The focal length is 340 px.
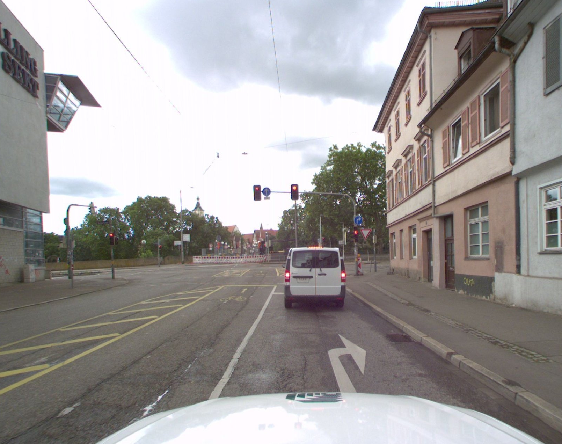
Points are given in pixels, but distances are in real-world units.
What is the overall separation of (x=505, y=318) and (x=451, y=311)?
1.43 meters

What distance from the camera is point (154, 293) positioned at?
14930 millimetres

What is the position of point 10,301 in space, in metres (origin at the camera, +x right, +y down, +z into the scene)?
(-11.21, 3.37, 14.91)

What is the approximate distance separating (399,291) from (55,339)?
1127 cm

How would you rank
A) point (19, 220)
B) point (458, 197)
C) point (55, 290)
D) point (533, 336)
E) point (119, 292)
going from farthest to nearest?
point (19, 220), point (55, 290), point (119, 292), point (458, 197), point (533, 336)

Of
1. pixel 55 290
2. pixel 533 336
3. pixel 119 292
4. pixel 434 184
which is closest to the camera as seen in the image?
pixel 533 336

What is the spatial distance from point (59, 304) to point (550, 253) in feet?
53.6

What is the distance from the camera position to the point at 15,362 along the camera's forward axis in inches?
214

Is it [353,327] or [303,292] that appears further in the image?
[303,292]

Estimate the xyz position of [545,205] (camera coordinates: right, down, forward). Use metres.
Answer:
(6.56, -0.40, 7.96)

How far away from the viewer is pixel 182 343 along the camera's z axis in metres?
6.23

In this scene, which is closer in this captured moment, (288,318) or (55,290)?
(288,318)

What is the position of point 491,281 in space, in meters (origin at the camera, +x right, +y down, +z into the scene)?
(6.59, 1.80, 9.88)

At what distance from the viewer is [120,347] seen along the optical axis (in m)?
6.25

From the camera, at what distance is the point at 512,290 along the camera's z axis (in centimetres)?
880

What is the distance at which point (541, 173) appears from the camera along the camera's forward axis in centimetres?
805

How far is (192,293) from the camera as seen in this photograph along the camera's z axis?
14.6m

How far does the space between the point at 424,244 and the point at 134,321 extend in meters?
13.2

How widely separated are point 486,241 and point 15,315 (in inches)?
606

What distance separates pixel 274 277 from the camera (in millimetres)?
22672

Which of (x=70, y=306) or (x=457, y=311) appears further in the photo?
(x=70, y=306)

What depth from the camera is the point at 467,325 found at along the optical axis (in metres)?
6.62

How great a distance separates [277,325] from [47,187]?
23501mm
